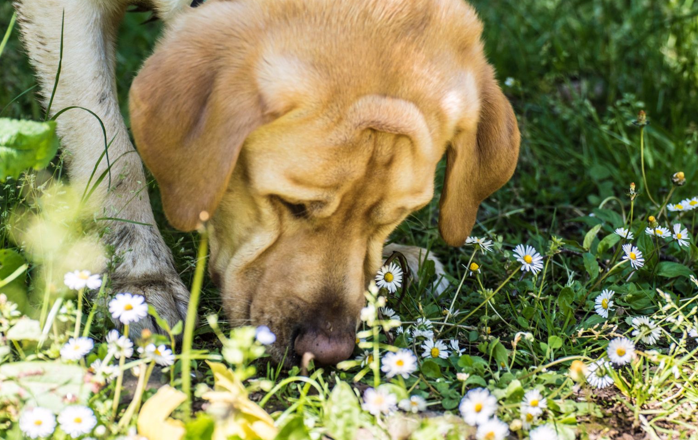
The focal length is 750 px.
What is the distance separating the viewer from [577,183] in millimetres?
4271

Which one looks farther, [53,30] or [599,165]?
[599,165]

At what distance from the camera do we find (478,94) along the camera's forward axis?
2.98 m

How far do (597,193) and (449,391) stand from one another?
88.2 inches

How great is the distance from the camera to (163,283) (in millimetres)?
2962

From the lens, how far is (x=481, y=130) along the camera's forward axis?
10.1 ft

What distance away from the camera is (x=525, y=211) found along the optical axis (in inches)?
164

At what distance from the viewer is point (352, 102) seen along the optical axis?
253cm

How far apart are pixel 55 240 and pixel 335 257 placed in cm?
101

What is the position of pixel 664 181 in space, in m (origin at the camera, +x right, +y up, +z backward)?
(1.74, 0.21, -4.10)

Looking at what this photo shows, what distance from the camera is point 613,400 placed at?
2551 mm

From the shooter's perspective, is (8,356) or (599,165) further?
(599,165)

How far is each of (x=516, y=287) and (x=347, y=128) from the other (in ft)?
3.66

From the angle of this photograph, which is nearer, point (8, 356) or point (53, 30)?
point (8, 356)

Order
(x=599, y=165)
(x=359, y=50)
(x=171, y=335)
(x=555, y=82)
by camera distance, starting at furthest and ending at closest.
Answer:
(x=555, y=82) → (x=599, y=165) → (x=359, y=50) → (x=171, y=335)

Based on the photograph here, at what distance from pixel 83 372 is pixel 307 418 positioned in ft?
2.15

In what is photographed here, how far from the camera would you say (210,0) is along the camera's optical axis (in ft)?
9.25

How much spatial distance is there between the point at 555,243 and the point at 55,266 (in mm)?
1929

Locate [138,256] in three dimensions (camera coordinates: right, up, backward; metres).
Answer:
(-0.83, -0.14, -2.97)

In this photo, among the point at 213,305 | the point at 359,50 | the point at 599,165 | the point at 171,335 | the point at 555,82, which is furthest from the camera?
the point at 555,82

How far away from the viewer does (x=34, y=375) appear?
7.05ft

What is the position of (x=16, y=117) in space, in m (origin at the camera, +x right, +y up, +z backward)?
(-1.77, 0.55, -4.03)

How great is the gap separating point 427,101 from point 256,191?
27.3 inches
